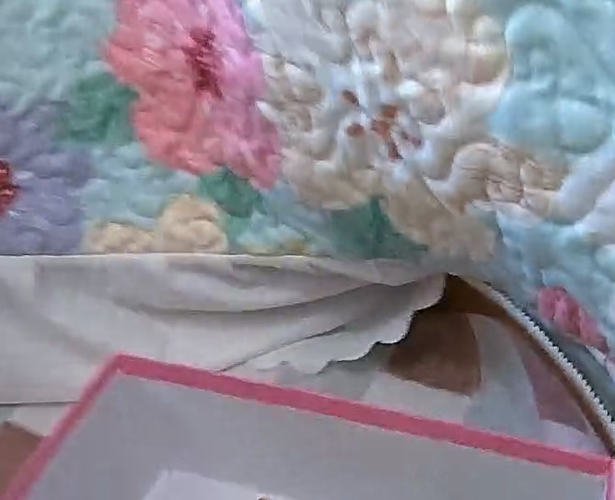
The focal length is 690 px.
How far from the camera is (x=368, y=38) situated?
0.257m

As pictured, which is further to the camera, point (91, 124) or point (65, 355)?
point (65, 355)

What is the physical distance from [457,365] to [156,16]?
0.963 feet

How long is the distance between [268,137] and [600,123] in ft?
0.594

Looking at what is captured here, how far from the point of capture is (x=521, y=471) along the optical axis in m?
0.311

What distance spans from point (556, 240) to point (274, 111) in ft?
0.489

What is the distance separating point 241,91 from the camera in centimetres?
34.8

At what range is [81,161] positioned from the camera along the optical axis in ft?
1.433

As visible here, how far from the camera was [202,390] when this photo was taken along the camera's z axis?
1.214 ft

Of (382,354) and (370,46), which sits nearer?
(370,46)

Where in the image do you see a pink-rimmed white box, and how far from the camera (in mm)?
[51, 458], 331 mm

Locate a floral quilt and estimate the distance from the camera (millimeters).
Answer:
[456, 34], 232 millimeters

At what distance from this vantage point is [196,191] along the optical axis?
1.419 feet

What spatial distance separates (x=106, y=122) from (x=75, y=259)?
0.099 m

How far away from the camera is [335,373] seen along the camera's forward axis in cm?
45.2

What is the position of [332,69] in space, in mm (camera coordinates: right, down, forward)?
(11, -77, 285)

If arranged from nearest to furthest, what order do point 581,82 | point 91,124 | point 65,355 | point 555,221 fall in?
point 581,82 → point 555,221 → point 91,124 → point 65,355

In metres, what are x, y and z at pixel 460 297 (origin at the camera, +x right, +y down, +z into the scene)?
(0.096, 0.028, 0.422)

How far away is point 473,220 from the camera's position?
30.0 cm
